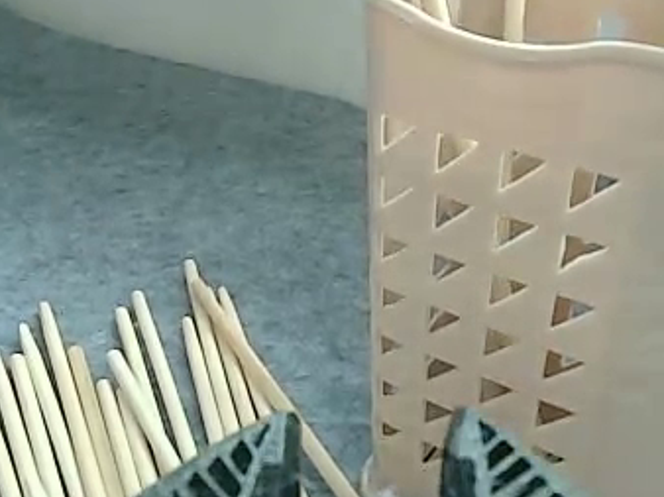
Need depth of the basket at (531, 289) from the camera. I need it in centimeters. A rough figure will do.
The depth is 20 centimeters.

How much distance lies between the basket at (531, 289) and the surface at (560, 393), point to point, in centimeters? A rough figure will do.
About 3 centimeters.

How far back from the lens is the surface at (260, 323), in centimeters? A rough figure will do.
It's 35 centimeters away.

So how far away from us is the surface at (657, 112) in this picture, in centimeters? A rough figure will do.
Approximately 16 centimeters.

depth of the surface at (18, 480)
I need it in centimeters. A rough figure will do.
It's 28 centimeters away.

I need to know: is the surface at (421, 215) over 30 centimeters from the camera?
no

